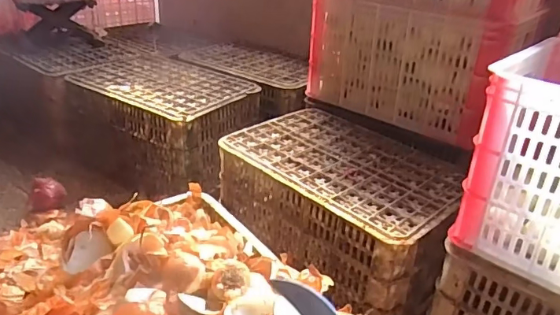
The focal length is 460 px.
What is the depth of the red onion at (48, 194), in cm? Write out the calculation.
Endpoints: (29, 194), (67, 194)
Real size: about 10.4 cm
Apparent size = 67 - 29 = 38 px
Distance = focal length * real size / apparent size = 460 * 10.4 / 38 = 125.9 cm
